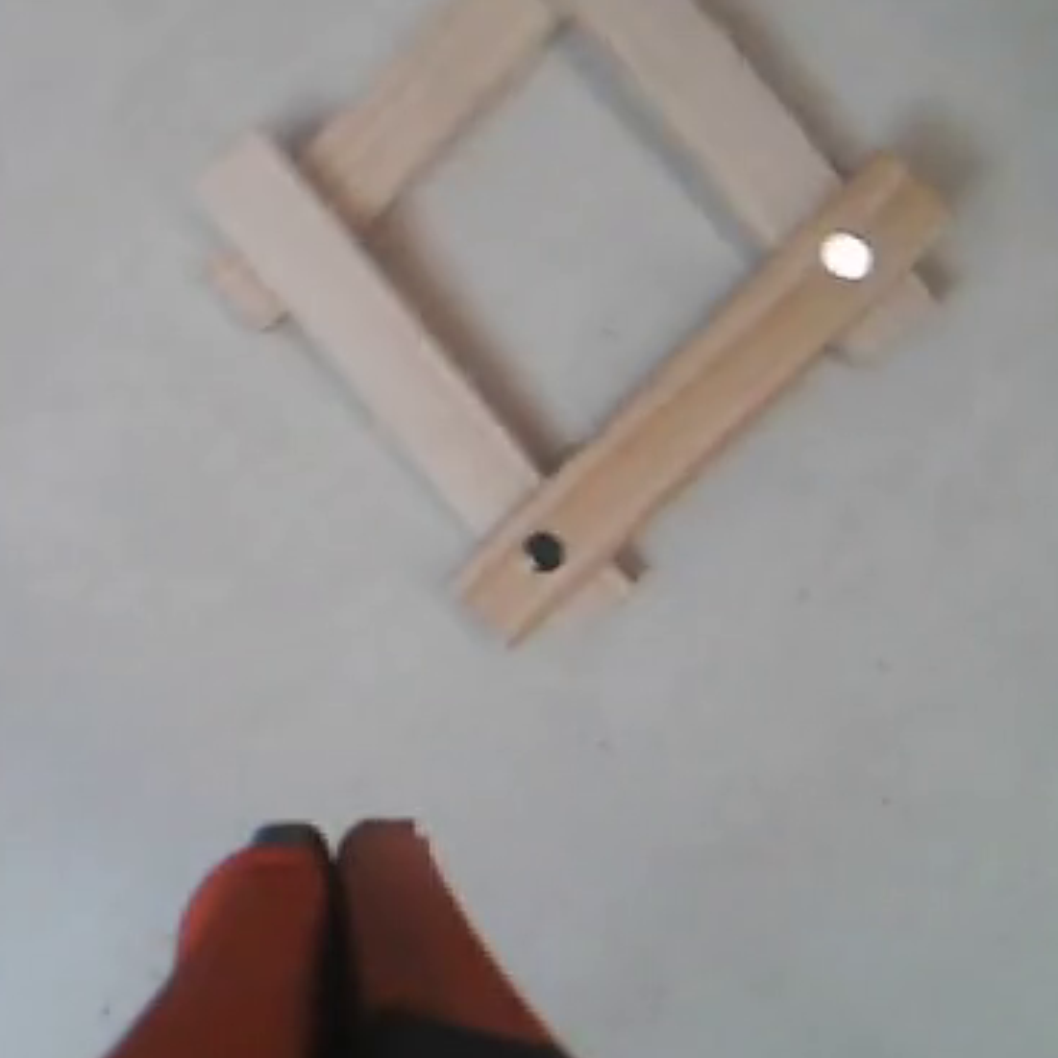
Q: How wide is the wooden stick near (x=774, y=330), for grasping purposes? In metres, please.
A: 0.017 m
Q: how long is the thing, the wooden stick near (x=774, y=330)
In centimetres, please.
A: 10.5 cm
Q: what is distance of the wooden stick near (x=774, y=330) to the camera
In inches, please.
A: 9.7 in
